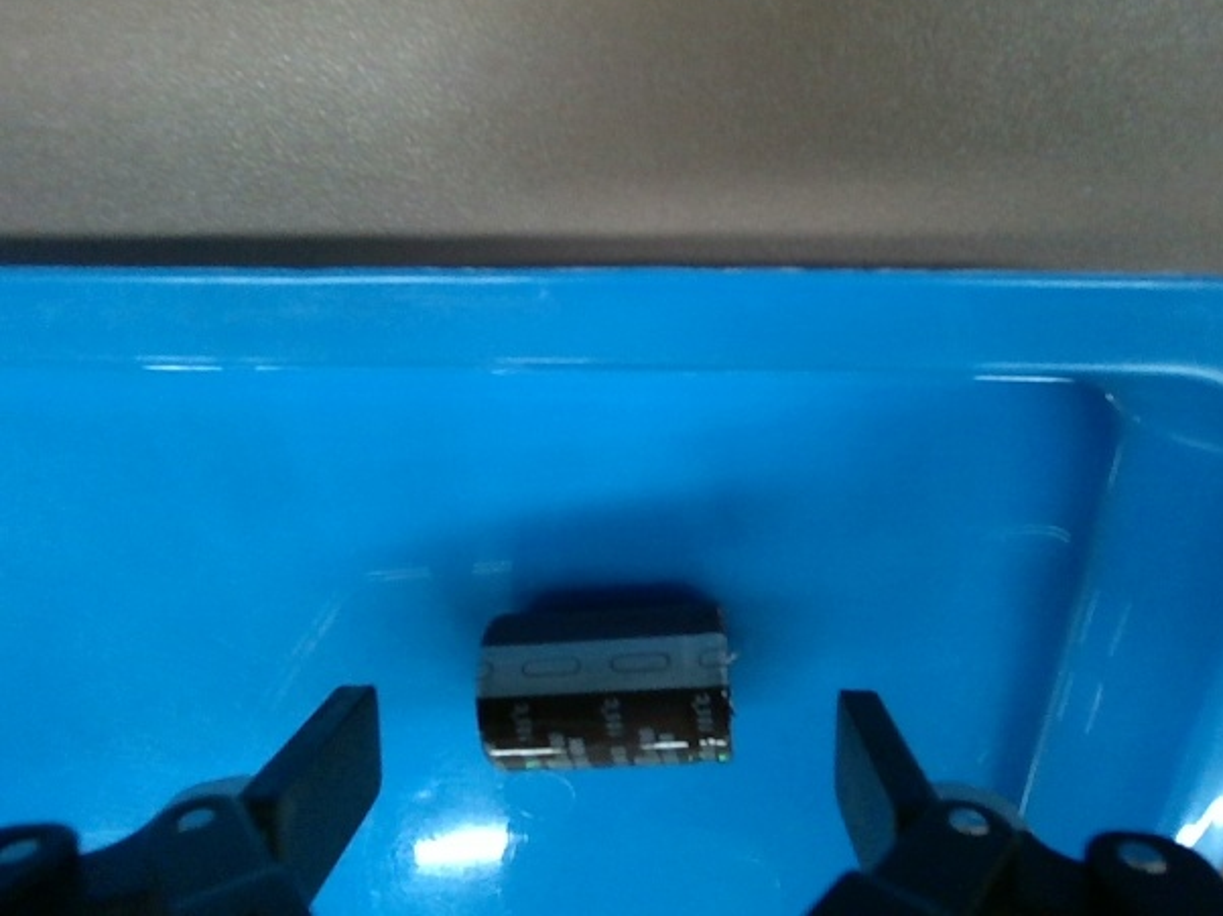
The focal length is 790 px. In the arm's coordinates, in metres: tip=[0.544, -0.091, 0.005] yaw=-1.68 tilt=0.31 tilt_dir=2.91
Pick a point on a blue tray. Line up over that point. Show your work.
Blue tray: at (815, 451)
Going straight down, the gripper lands at: (612, 694)
Gap right in the picture ≈ 0.042 m
Gap up in the picture ≈ 0.059 m
Picture right, in the arm's axes = (cos(yaw), sin(yaw)) = (cos(-1.68), sin(-1.68)) = (-0.109, -0.994)
Picture up, in the arm's axes = (-sin(yaw), cos(yaw)) = (0.994, -0.109)
Move = gap right × picture right + gap up × picture up = 0.042 × (-0.109, -0.994) + 0.059 × (0.994, -0.109) = (0.054, -0.048) m
Target = tip + move = (0.544, -0.091) + (0.054, -0.048) = (0.598, -0.139) m
Length of the move = √(0.054² + (-0.048)²) = 0.072 m
Lined up before moving (within 0.02 m)? 0.072 ≥ 0.02, so no
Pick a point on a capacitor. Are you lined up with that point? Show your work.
Capacitor: at (608, 701)
Going straight down, the gripper lands at: (612, 694)
Gap right in the picture ≈ 0.003 m
Gap up in the picture ≈ 0.021 m
Picture right, in the arm's axes = (cos(yaw), sin(yaw)) = (cos(-1.68), sin(-1.68)) = (-0.109, -0.994)
Picture up, in the arm's axes = (-sin(yaw), cos(yaw)) = (0.994, -0.109)
Move = gap right × picture right + gap up × picture up = 0.003 × (-0.109, -0.994) + 0.021 × (0.994, -0.109) = (0.021, -0.005) m
Target = tip + move = (0.544, -0.091) + (0.021, -0.005) = (0.565, -0.096) m
Length of the move = √(0.021² + (-0.005)²) = 0.022 m
Lined up (within 0.02 m)? 0.022 ≥ 0.02, so no
